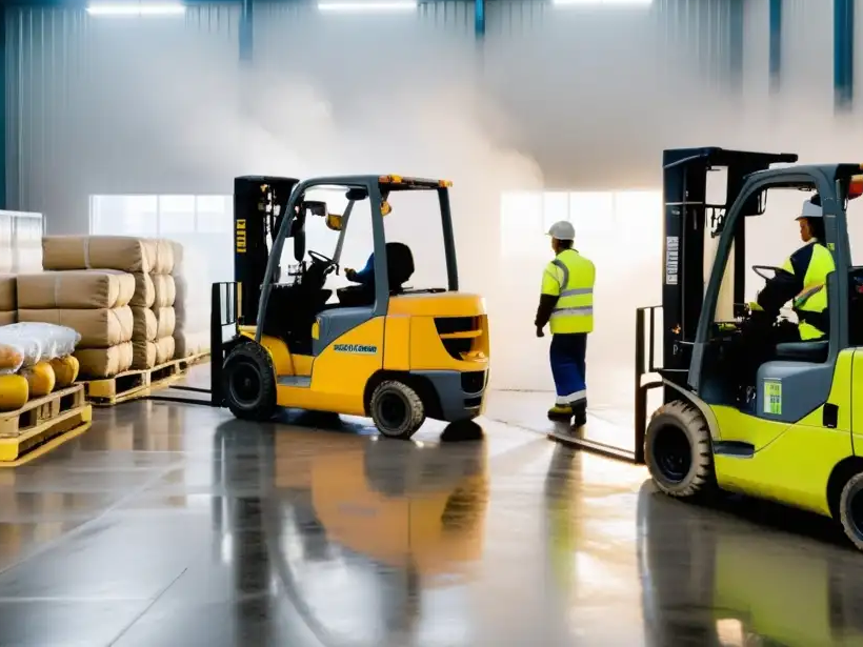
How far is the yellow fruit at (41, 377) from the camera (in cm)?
653.9
